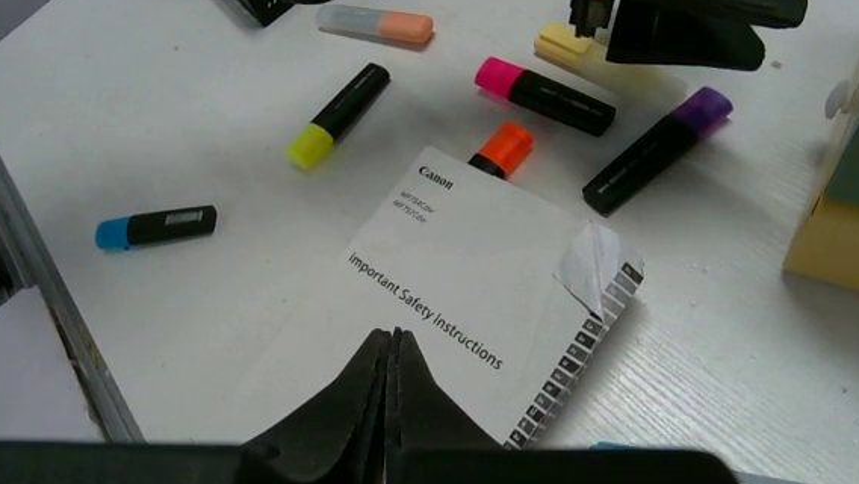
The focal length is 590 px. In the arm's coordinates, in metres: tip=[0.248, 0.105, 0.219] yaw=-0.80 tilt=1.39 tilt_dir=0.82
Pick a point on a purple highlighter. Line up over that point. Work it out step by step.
Purple highlighter: pixel (700, 115)
Where the gripper would land: (509, 481)
Gap right in the image ≈ 0.138 m
Gap up in the image ≈ 0.211 m
Image right, in the arm's axes = (cos(yaw), sin(yaw)) = (cos(-0.80), sin(-0.80)) = (0.697, -0.717)
Image up, in the arm's axes = (-sin(yaw), cos(yaw)) = (0.717, 0.697)
Move = gap right × image right + gap up × image up = 0.138 × (0.697, -0.717) + 0.211 × (0.717, 0.697) = (0.247, 0.048) m
Goal = tip + move = (0.248, 0.105) + (0.247, 0.048) = (0.495, 0.153) m
Length of the move = √(0.247² + 0.048²) = 0.252 m
Lined up to begin with (within 0.02 m)? 0.252 ≥ 0.02, so no
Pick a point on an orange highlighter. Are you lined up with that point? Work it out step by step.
Orange highlighter: pixel (505, 150)
Where the gripper would land: (509, 481)
Gap right in the image ≈ 0.014 m
Gap up in the image ≈ 0.212 m
Image right, in the arm's axes = (cos(yaw), sin(yaw)) = (cos(-0.80), sin(-0.80)) = (0.697, -0.717)
Image up, in the arm's axes = (-sin(yaw), cos(yaw)) = (0.717, 0.697)
Move = gap right × image right + gap up × image up = 0.014 × (0.697, -0.717) + 0.212 × (0.717, 0.697) = (0.162, 0.138) m
Goal = tip + move = (0.248, 0.105) + (0.162, 0.138) = (0.410, 0.243) m
Length of the move = √(0.162² + 0.138²) = 0.213 m
Lined up (within 0.02 m)? 0.213 ≥ 0.02, so no
